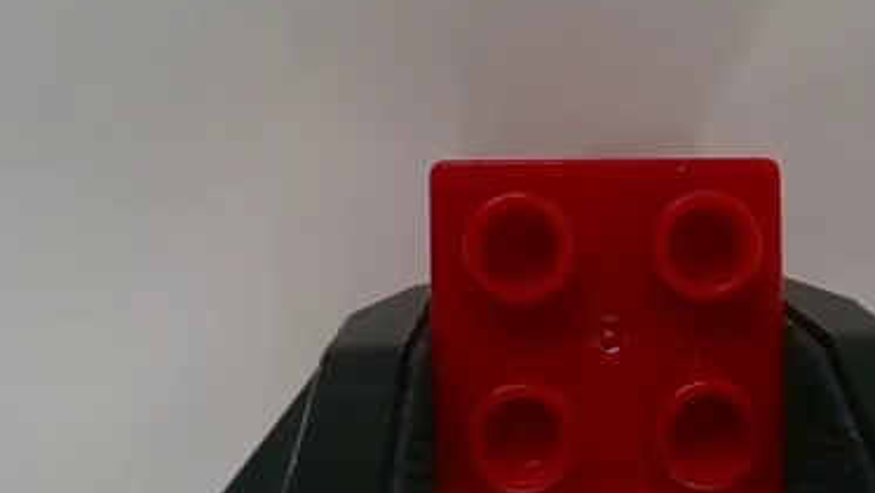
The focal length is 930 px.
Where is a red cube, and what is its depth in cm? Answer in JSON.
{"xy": [606, 292], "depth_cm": 8.1}
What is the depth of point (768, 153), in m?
0.122
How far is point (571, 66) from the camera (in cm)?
12.2
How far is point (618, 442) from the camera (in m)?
0.082
